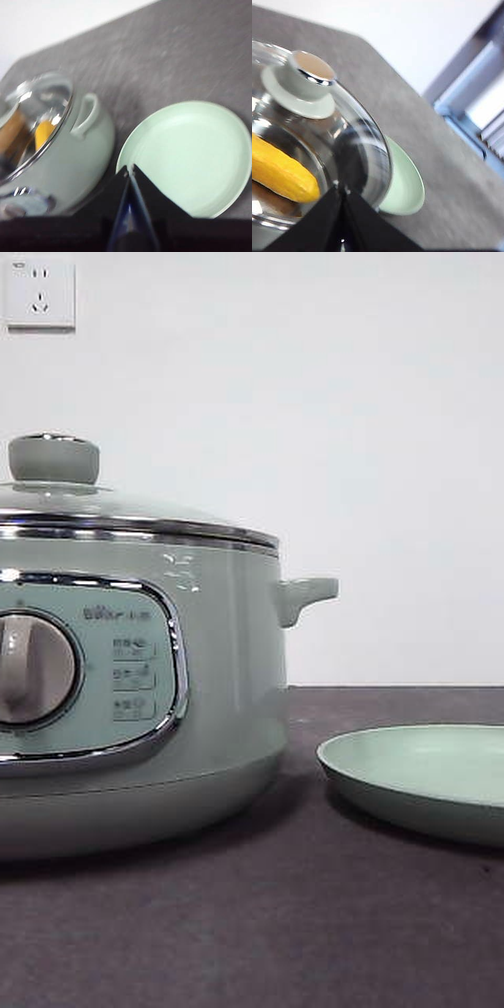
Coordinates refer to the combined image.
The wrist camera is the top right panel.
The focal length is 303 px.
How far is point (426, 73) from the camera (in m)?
1.698
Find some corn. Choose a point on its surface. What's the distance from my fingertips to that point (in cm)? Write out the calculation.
Where the fingertips would meet: pixel (341, 192), depth ≈ 13.3 cm
Corn: pixel (259, 158), depth ≈ 30.9 cm
Ahead = object depth - fingertip depth = 30.9 - 13.3 = 17.6 cm
Right of the fingertips ≈ -8.4 cm
Down from the fingertips ≈ 0.2 cm
Distance = sqrt(ahead^2 + right^2 + down^2) = sqrt(17.6^2 + (-8.4)^2 + 0.2^2) = 19.5 cm
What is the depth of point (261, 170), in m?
0.311
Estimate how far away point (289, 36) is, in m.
0.808
